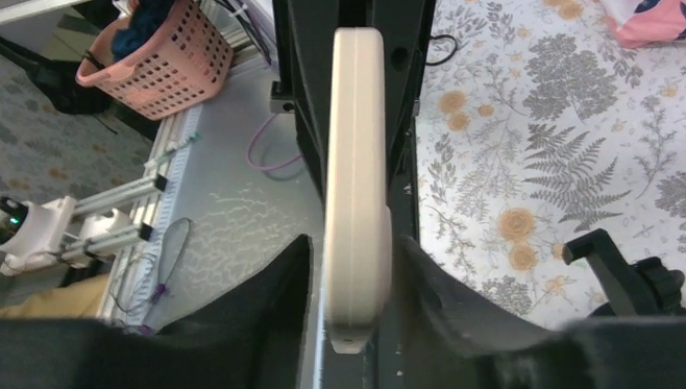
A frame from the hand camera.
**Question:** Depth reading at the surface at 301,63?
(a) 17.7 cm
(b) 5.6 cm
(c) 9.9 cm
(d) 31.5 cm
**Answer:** (a) 17.7 cm

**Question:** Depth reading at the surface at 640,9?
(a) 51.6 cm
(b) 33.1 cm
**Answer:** (a) 51.6 cm

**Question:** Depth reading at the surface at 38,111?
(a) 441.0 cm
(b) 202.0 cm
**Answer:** (b) 202.0 cm

